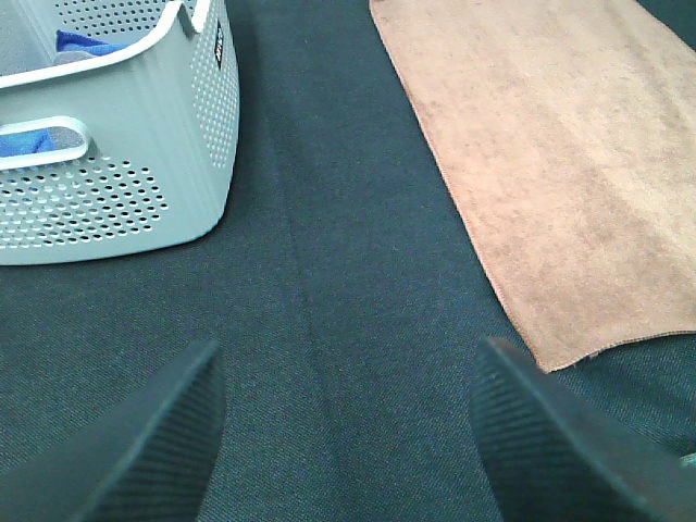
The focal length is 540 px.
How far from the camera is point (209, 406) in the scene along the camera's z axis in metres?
0.111

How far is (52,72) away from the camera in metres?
0.328

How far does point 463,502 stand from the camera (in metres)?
0.325

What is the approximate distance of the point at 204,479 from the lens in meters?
0.110

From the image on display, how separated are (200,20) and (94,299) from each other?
9.68 inches

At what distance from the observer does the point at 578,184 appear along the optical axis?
1.599 feet

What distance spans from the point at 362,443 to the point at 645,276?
0.829 ft

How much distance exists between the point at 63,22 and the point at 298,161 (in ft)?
1.167

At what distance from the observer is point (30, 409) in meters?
0.386

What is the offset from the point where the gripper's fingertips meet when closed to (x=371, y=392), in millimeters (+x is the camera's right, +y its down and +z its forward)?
(18, 76, 254)

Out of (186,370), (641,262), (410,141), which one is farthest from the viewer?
(410,141)

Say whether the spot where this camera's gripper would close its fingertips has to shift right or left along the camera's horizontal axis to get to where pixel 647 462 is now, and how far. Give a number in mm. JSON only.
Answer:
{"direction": "right", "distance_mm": 40}

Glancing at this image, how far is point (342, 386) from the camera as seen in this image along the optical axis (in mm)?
379

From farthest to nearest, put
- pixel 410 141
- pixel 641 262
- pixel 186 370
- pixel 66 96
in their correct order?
pixel 410 141
pixel 641 262
pixel 66 96
pixel 186 370

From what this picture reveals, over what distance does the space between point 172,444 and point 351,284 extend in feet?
1.132

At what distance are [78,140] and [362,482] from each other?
0.297 meters

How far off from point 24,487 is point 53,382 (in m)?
0.385

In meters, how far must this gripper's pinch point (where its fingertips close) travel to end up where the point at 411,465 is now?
0.251

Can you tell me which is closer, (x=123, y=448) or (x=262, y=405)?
(x=123, y=448)

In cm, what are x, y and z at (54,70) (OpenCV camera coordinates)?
(-17.6, -10.1, 32.8)

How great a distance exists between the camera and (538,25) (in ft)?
2.164

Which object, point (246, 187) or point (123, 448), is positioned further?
point (246, 187)

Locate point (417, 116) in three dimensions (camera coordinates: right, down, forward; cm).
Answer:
(7.5, -12.7, 56.6)

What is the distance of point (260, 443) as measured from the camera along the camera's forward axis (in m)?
0.358

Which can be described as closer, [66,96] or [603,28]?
[66,96]

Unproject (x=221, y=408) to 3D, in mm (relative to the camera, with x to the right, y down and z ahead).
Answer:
(-29, 39, 124)

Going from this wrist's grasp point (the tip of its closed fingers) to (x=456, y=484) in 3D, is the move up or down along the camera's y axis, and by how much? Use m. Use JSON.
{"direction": "down", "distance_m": 0.120}
